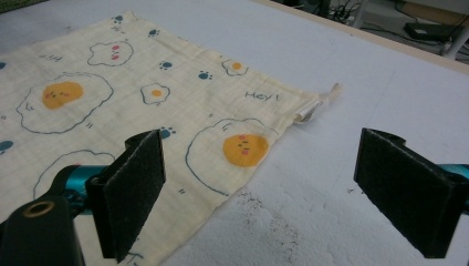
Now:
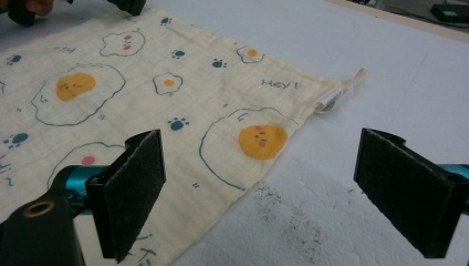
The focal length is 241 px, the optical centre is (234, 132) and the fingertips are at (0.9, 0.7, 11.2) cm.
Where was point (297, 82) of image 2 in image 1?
[278, 94]
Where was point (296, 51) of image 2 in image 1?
[278, 65]
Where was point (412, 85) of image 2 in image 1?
[381, 99]
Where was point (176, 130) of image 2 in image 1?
[163, 138]
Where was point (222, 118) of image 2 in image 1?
[208, 127]
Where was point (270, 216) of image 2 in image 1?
[252, 220]
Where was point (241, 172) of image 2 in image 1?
[225, 178]
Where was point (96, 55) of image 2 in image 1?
[84, 65]
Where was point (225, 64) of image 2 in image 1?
[210, 76]
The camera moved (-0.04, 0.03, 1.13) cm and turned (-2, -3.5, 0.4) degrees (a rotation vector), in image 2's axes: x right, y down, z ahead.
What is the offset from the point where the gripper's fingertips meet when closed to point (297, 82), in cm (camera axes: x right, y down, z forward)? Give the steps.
Match in image 1: (278, 94)
Lens distortion: small
Without the rotation = (278, 94) rotated by (2, 3.5, -0.4) degrees = (293, 84)
Shift in x = 293 - 297 = -4 px, too small to triangulate
Estimated depth ≈ 22.5 cm
Right of the camera = (x - centre x) · depth / focal length = (297 - 234) · 22.5 / 241 = 5.9 cm
Down from the camera = (y - centre y) · depth / focal length = (82 - 132) · 22.5 / 241 = -4.7 cm
Offset = (right, down, depth) - fingertips = (5.9, -4.7, 22.5) - (0.9, 0.7, 11.2) = (5.0, -5.4, 11.3) cm
Would the fingertips close on that exact spot? no
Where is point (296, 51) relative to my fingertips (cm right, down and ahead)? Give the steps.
Match in image 1: (278, 65)
Lens distortion: small
Without the rotation = (278, 65) rotated by (2, 3.5, -0.4) degrees = (293, 55)
Shift in y = 55 - 51 = 4 px, too small to triangulate
Estimated depth ≈ 25.7 cm
Right of the camera = (x - centre x) · depth / focal length = (296 - 234) · 25.7 / 241 = 6.6 cm
Down from the camera = (y - centre y) · depth / focal length = (51 - 132) · 25.7 / 241 = -8.6 cm
Offset = (right, down, depth) - fingertips = (6.6, -8.6, 25.7) - (0.9, 0.7, 11.2) = (5.7, -9.3, 14.5) cm
Would the fingertips close on that exact spot? no
